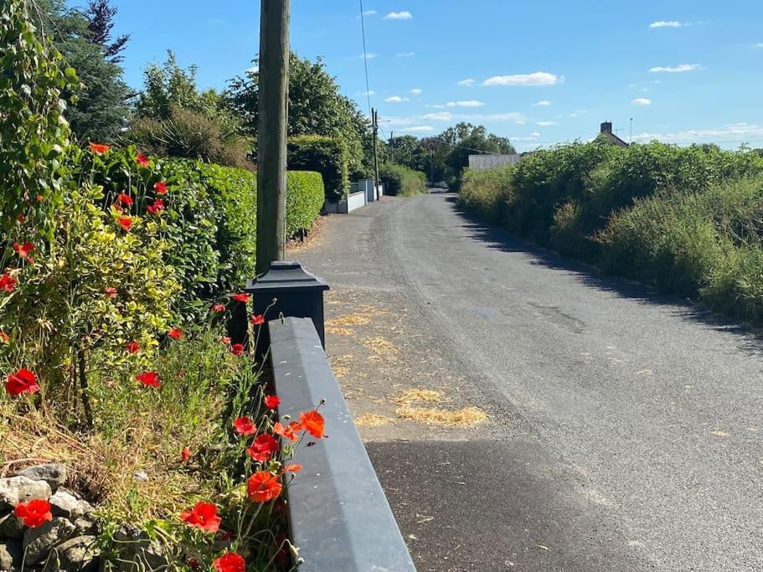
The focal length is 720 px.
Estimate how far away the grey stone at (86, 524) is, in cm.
240.0
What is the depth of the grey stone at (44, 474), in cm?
247.1
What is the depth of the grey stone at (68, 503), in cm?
240.6
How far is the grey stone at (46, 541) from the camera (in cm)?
232.8
